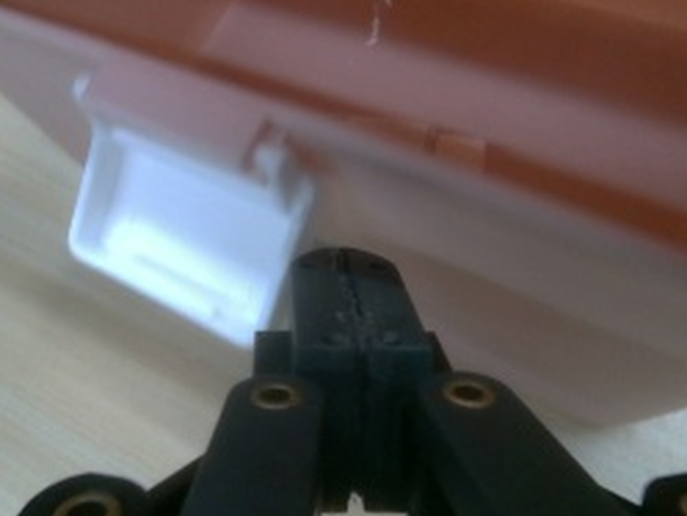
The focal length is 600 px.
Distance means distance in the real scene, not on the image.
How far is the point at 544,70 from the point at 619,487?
14.1 centimetres

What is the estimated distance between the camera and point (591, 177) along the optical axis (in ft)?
0.688

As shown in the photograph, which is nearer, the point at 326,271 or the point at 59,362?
the point at 326,271

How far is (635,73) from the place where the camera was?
0.720 feet

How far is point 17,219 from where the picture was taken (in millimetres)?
237

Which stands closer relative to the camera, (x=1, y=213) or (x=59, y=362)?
(x=59, y=362)

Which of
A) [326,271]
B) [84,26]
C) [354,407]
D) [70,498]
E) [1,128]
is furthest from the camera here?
[1,128]

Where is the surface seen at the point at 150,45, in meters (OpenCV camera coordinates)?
(-0.076, -0.084, 0.230)

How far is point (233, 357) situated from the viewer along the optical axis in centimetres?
20.7

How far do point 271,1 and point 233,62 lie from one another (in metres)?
0.032

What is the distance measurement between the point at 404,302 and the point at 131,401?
0.150 meters

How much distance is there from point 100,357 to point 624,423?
0.566ft

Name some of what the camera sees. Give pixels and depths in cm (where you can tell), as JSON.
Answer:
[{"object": "latch", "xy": [180, 235]}, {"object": "box", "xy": [525, 89], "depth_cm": 22.2}]

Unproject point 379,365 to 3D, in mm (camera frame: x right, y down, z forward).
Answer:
(4, 14, 78)

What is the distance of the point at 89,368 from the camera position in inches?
8.33

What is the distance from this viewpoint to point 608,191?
207 mm

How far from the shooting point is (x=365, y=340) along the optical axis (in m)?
0.080

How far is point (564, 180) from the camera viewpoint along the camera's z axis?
0.690ft
